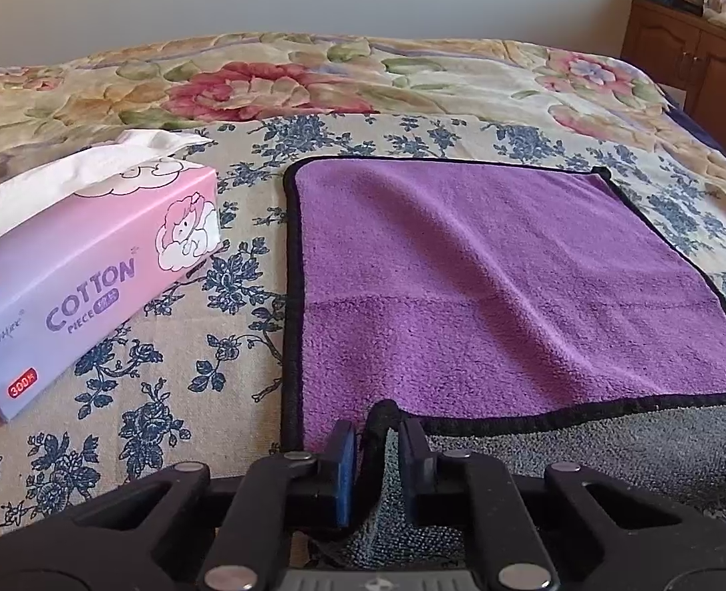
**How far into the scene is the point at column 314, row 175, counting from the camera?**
Around 0.371 m.

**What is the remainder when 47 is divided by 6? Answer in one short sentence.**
The remainder is 5.

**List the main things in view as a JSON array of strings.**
["pink and lilac box", "towel", "floral cloth", "floral bedding", "wooden cabinet", "black gripper"]

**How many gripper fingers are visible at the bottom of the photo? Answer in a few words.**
Two fingers

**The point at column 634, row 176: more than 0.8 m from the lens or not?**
No.

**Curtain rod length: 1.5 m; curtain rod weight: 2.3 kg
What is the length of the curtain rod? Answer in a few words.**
1.5 m

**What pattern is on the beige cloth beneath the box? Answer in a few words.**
Blue flowers and leaves

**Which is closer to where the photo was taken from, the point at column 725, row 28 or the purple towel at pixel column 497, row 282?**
The purple towel at pixel column 497, row 282.

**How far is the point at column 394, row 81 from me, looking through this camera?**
Around 0.709 m.

